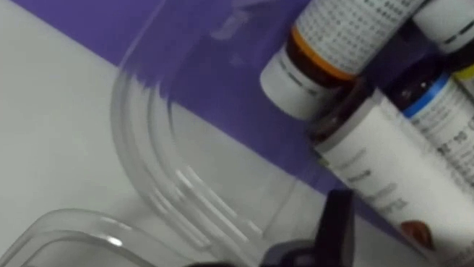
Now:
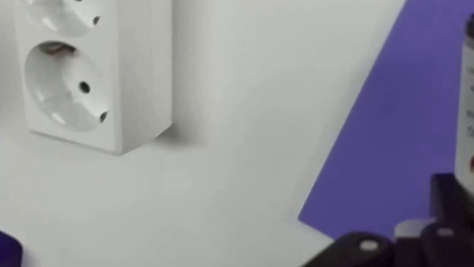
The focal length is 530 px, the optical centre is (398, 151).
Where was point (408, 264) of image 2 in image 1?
on the gripper
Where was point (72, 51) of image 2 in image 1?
out of view
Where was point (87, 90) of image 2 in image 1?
out of view
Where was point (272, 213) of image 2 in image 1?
out of view
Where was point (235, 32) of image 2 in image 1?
out of view
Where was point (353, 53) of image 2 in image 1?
out of view
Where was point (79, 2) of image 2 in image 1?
out of view
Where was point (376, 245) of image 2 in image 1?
on the gripper
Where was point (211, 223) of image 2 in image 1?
out of view
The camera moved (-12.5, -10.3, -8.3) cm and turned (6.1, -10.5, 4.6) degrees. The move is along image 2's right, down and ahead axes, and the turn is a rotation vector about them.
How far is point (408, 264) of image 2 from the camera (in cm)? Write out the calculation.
Match in image 1: it moves with the camera, so can't triangulate
Depth ≈ 12.4 cm
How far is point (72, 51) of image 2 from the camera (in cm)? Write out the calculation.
Match in image 1: out of view, so can't triangulate
Depth ≈ 23.6 cm
